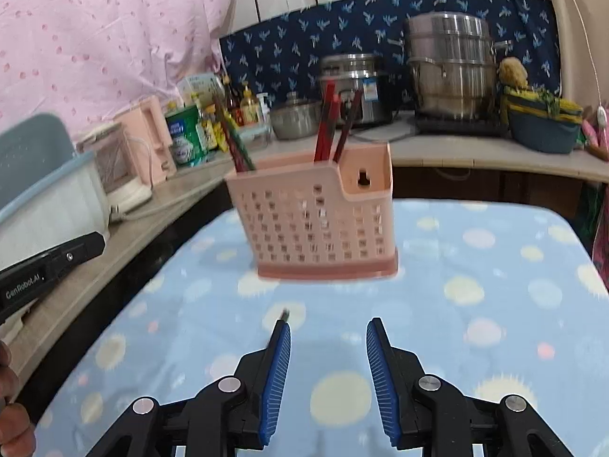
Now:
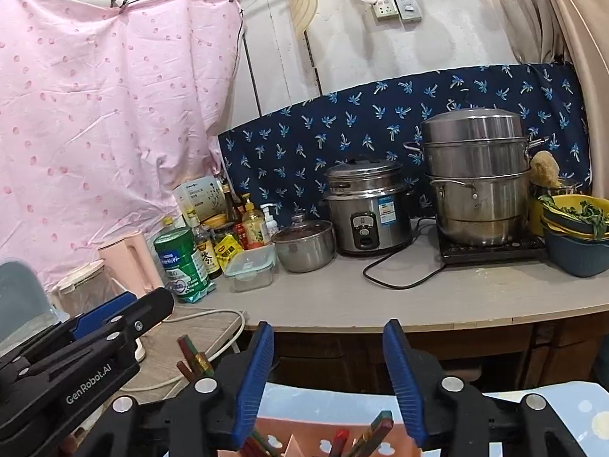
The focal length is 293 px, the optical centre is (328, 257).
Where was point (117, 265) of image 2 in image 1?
[132, 128]
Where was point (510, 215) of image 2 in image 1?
[476, 95]
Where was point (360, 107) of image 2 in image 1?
[352, 14]
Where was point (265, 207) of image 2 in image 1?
[261, 97]
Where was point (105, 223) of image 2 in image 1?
[118, 102]
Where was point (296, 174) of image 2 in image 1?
[290, 69]
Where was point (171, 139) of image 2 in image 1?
[178, 39]
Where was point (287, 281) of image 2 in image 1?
[279, 145]
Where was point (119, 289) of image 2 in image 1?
[133, 144]
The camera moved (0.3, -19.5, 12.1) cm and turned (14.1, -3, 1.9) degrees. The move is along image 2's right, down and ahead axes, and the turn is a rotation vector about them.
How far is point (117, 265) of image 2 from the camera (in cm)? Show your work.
Match in image 1: (132, 128)
Lens distortion: too large to triangulate
Depth by eye ≈ 56.5 cm
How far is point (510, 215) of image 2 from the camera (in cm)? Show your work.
Match in image 1: (476, 95)
Lens distortion: too large to triangulate
Depth by eye ≈ 60.4 cm
